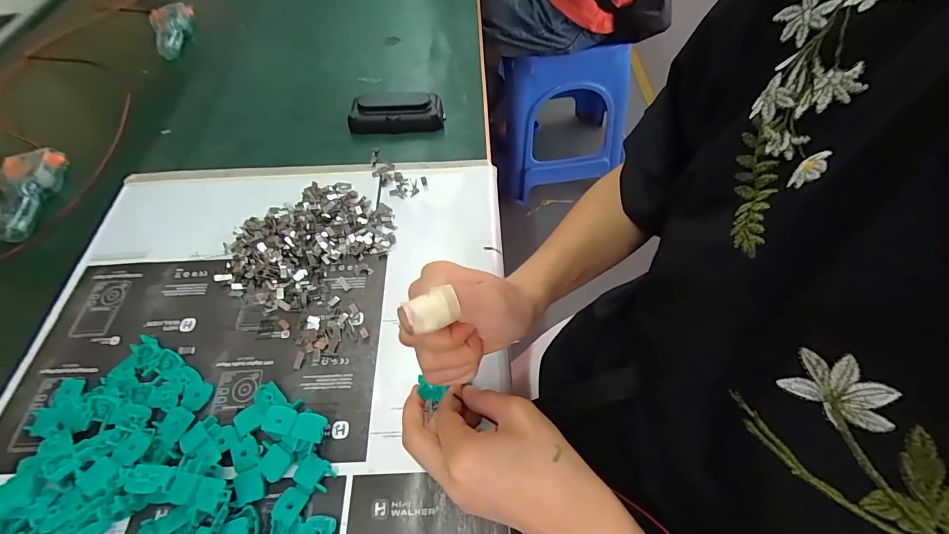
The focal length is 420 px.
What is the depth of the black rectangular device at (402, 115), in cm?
48.8
